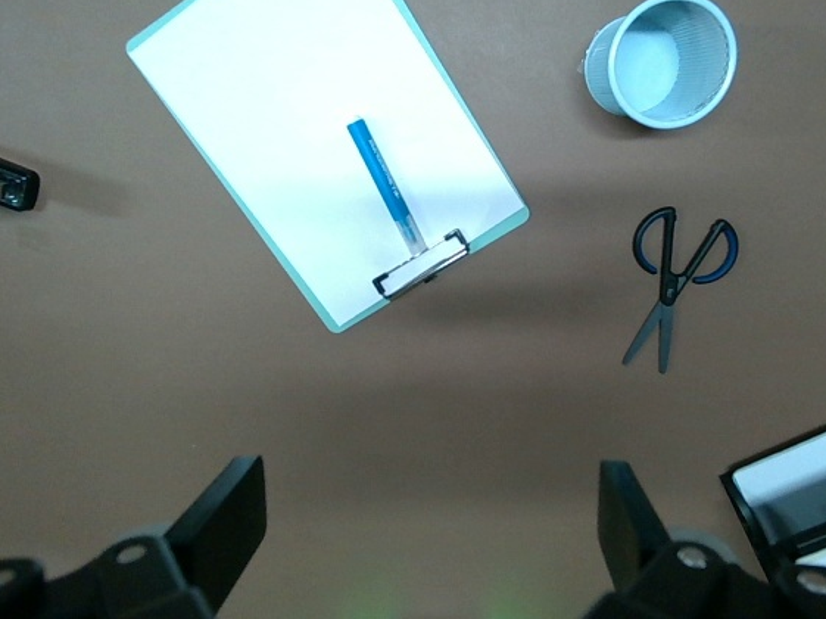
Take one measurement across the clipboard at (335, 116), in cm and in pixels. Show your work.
True span ≈ 22.1 cm
Edges: (224, 184), (435, 55)
Span in pixels = √((435 - 224)² + (184 - 55)²) = 247 px
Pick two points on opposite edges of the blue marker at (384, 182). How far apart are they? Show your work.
True span ≈ 12.7 cm
Edges: (355, 123), (419, 252)
Span in pixels = √((419 - 355)² + (252 - 123)²) = 144 px
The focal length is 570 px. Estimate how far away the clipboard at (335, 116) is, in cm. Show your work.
Depth = focal length × true span / span in pixels = 570 × 22.1 / 247 = 51.0 cm
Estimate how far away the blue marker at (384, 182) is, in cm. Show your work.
Depth = focal length × true span / span in pixels = 570 × 12.7 / 144 = 50.3 cm
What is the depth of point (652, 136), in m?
0.503
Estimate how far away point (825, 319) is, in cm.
55.1
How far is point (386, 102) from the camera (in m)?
0.493
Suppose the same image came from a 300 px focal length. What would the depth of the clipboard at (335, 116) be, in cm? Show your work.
Depth = focal length × true span / span in pixels = 300 × 22.1 / 247 = 26.8 cm
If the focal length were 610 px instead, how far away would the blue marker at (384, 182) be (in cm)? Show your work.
Depth = focal length × true span / span in pixels = 610 × 12.7 / 144 = 53.8 cm
